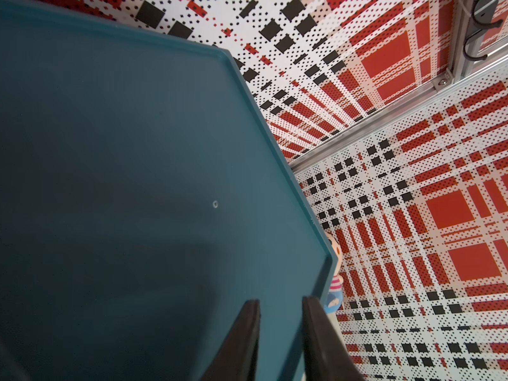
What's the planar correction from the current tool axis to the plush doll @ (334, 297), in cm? 12.9 centimeters right and 33.3 centimeters down.
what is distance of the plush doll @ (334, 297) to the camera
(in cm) Approx. 48.0 centimeters.
